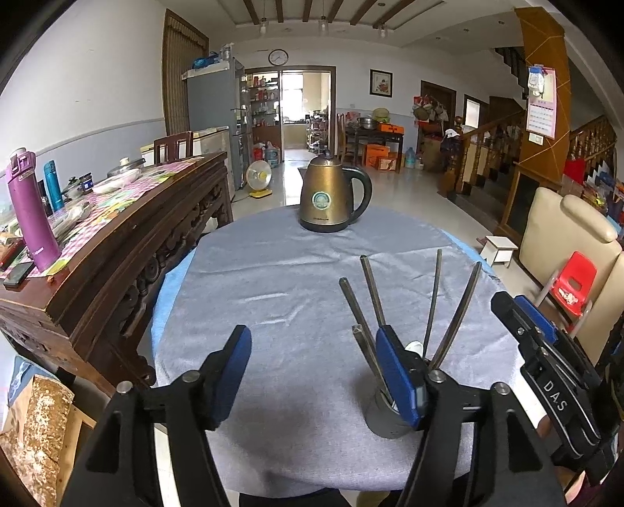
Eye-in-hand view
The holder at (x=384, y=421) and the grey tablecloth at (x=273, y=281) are 0.368 meters apart.
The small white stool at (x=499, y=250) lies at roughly 1.447 meters from the camera.
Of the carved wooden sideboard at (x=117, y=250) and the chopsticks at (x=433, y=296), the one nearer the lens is the chopsticks.
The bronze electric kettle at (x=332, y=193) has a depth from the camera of 0.643 meters.
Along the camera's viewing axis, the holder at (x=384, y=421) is 0.221 meters out.
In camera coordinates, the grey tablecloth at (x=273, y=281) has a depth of 0.516 meters.
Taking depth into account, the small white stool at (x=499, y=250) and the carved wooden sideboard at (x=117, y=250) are 2.145 meters apart.
